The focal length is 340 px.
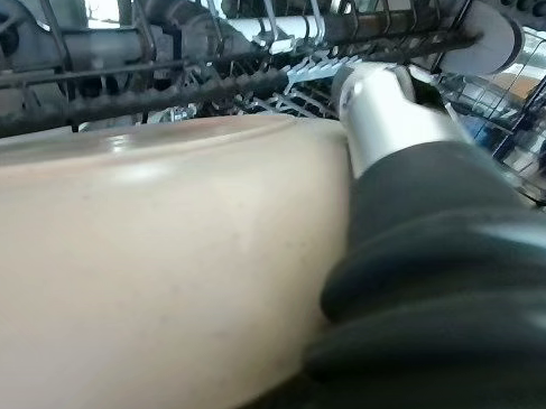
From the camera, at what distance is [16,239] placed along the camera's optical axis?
0.06 meters

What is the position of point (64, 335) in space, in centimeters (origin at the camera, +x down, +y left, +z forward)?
(2.2, 3.5, 5.6)

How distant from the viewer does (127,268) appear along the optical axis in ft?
0.20

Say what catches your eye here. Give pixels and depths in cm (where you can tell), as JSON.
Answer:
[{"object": "dishwasher rack", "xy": [236, 62]}, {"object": "cream plate", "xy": [113, 287], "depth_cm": 6.0}]

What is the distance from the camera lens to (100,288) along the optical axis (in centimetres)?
6.0

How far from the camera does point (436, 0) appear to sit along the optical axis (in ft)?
1.01

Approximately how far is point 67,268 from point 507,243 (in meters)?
0.07

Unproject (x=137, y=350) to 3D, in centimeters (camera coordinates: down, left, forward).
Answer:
(2.5, 2.4, 5.8)

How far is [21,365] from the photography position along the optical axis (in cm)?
5.3

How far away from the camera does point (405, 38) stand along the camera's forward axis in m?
0.28

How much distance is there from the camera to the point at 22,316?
0.06 meters

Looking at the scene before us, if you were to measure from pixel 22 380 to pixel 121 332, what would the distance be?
16 millimetres

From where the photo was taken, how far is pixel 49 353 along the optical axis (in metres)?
0.06
